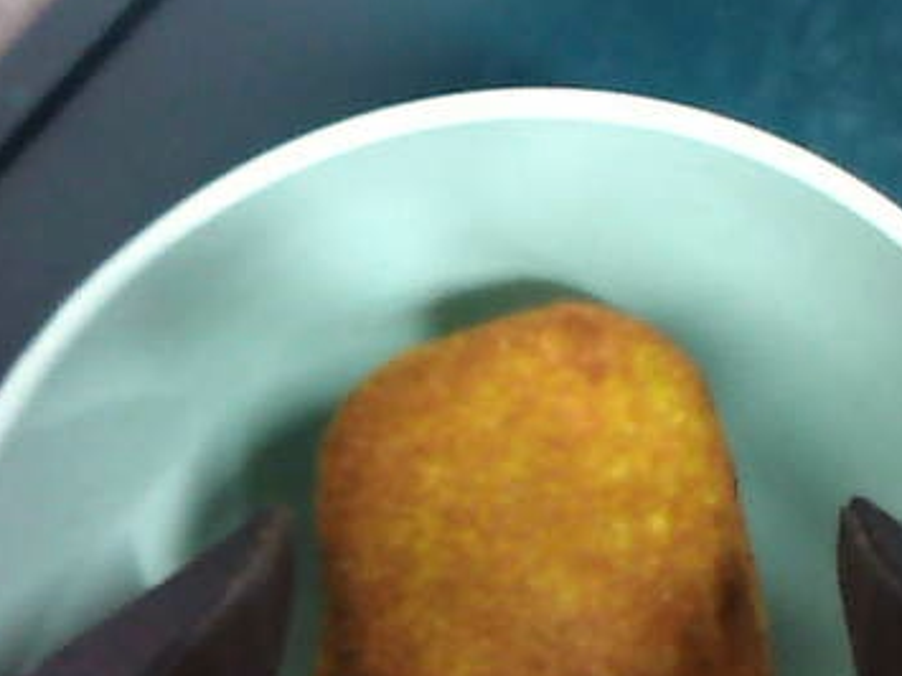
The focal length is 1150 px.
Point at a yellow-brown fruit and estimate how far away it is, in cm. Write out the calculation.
Pixel: (542, 598)
Edges: (323, 584), (760, 584)
Size in the image = 760 - 323 = 437 px
True size: about 4.9 cm
Distance = focal length * true size / size in the image = 1150 * 4.9 / 437 = 12.9 cm
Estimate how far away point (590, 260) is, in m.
0.149
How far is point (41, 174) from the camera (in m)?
0.175
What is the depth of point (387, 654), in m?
0.120
